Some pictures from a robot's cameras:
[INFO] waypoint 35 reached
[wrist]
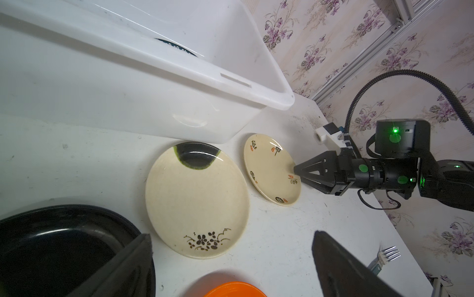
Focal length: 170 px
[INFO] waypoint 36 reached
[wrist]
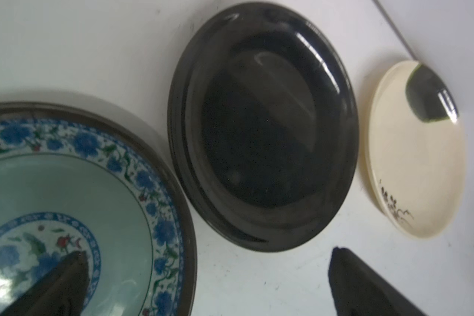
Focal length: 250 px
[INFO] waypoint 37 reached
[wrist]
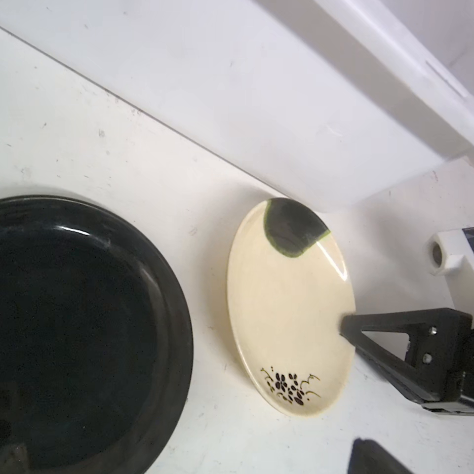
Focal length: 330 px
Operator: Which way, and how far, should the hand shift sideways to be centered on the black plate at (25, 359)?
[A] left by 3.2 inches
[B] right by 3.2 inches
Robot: [A]
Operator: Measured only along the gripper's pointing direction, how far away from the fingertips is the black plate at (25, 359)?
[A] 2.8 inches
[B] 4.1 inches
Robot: [A]
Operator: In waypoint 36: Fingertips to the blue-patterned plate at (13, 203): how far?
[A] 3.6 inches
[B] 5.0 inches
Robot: [A]
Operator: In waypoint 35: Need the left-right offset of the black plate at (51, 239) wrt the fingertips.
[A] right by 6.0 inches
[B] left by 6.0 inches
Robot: [B]
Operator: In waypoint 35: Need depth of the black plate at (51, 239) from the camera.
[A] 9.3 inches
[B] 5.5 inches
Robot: [B]
